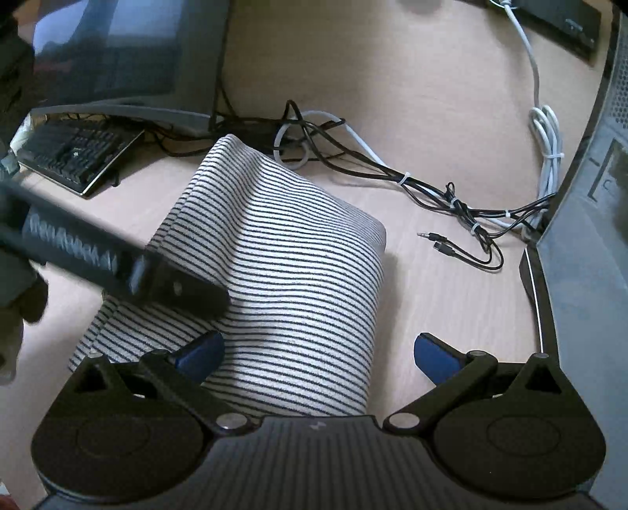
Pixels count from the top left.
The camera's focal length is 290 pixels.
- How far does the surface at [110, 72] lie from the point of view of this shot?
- 25.2 centimeters or so.
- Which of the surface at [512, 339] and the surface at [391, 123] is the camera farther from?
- That's the surface at [391, 123].
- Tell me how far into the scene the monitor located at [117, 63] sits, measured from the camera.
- Roughly 23.9 centimeters from the viewpoint.
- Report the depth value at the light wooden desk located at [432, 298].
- 24.7 centimeters or so.
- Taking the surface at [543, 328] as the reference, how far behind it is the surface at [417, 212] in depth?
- Looks like 14.9 centimeters.
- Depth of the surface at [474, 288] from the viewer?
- Roughly 26.6 centimeters from the viewpoint.
